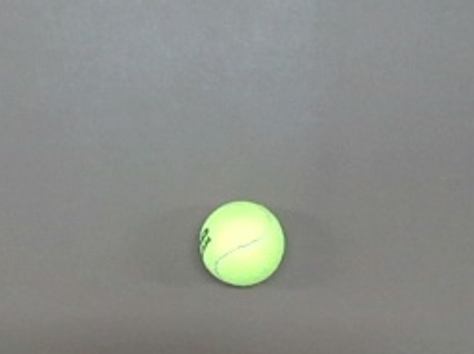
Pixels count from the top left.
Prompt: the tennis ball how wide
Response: 66 millimeters

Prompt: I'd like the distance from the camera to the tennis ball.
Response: 571 millimeters

